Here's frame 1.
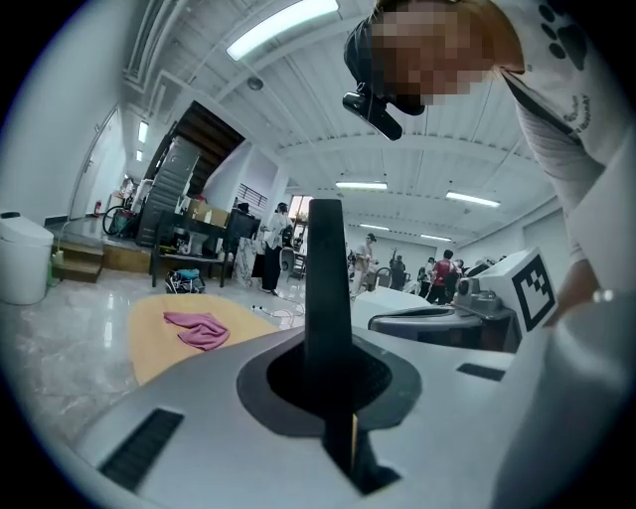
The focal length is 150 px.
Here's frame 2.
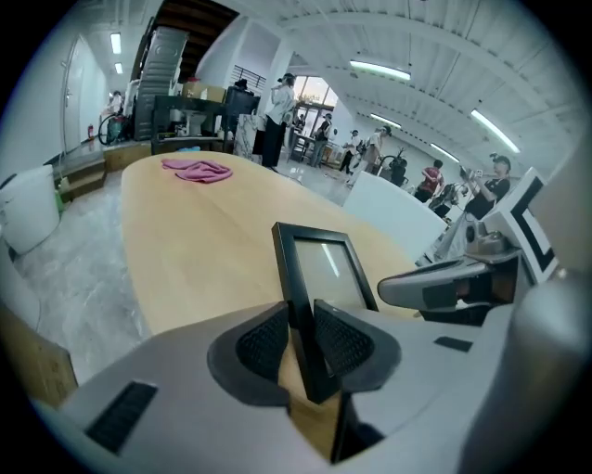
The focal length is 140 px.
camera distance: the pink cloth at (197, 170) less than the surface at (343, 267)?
no
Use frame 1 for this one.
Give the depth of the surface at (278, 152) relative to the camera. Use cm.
282cm
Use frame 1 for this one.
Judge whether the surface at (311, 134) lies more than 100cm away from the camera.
yes
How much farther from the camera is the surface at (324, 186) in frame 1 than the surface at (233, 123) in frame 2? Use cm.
214cm
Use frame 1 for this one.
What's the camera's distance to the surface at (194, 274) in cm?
136cm
